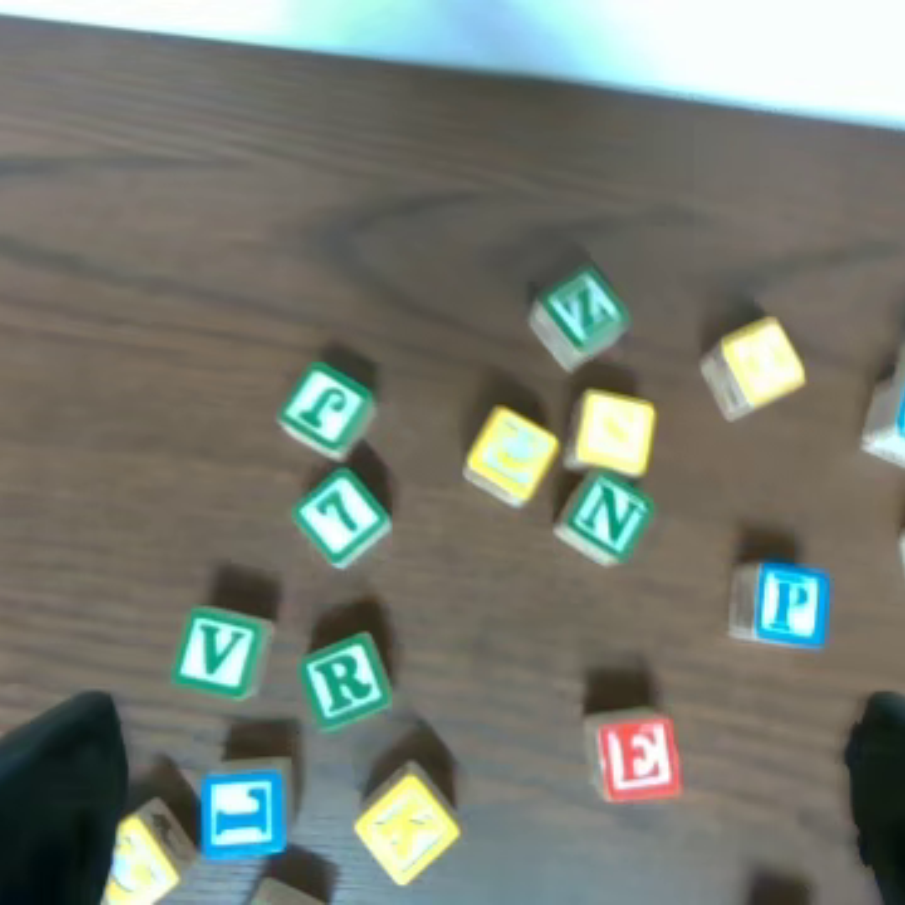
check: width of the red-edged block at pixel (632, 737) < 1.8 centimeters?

no

